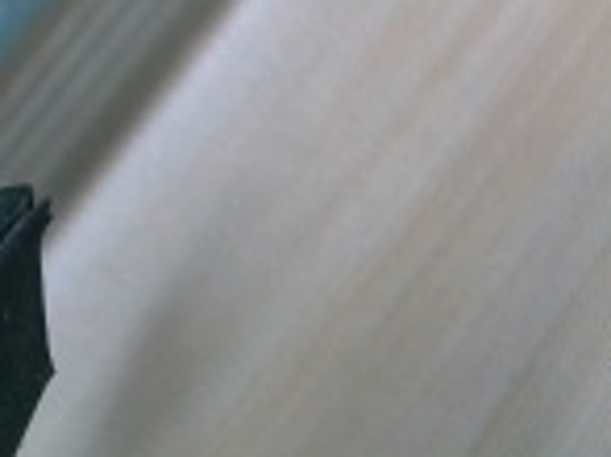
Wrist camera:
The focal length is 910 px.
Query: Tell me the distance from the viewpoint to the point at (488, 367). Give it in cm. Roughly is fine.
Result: Close to 17 centimetres.
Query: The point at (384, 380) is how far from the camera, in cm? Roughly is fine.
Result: Roughly 17 centimetres from the viewpoint.
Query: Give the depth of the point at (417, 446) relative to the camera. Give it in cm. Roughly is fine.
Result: About 17 centimetres.
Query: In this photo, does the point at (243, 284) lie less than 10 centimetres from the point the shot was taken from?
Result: Nope.
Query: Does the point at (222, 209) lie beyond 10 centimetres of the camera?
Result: Yep.
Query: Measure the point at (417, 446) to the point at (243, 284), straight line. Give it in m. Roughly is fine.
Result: Close to 0.04 metres.
